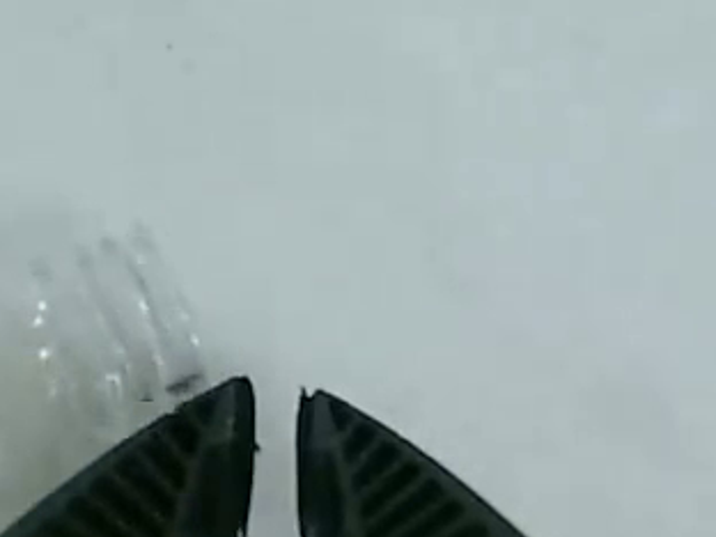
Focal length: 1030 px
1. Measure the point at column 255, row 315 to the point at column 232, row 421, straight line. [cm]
2.6 centimeters
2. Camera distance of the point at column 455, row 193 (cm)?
15.0 centimeters
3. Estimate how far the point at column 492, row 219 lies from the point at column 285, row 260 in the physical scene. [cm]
3.1 centimeters
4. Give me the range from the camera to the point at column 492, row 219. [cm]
15.1 centimeters
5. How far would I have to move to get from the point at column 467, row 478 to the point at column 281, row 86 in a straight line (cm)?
6.4 centimeters
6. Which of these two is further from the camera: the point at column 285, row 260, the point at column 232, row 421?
the point at column 285, row 260
